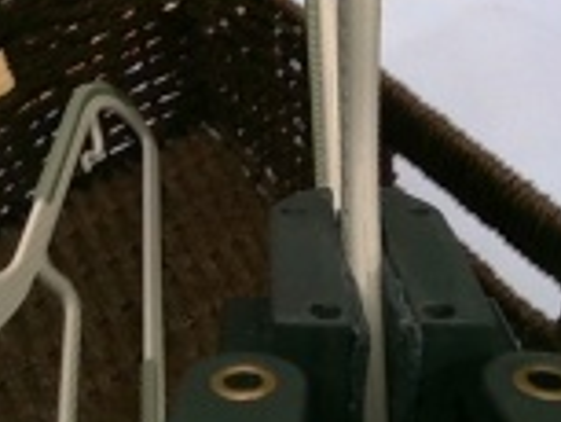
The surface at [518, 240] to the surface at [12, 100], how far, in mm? 222 mm
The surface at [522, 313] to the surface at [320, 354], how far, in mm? 195 mm
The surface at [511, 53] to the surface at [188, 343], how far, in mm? 249 mm
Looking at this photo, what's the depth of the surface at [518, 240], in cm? 23.6 cm
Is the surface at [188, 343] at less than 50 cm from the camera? yes
